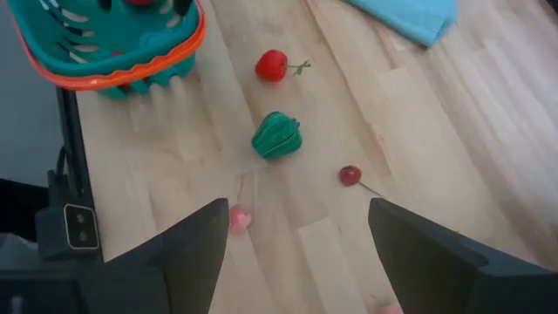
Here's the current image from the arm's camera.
the surface at 171,294 distance from lens (cm) ... 6
estimated 3D distance, the surface at 182,90 to the surface at 466,50 (cm) ... 41
the surface at 305,98–the surface at 465,68 distance (cm) ... 24
the surface at 466,50 depth from viewpoint (cm) ... 42
the surface at 305,98 z-depth (cm) ... 37
Euclidean the surface at 350,33–the surface at 171,294 (cm) ... 43
depth of the surface at 350,33 (cm) ... 41
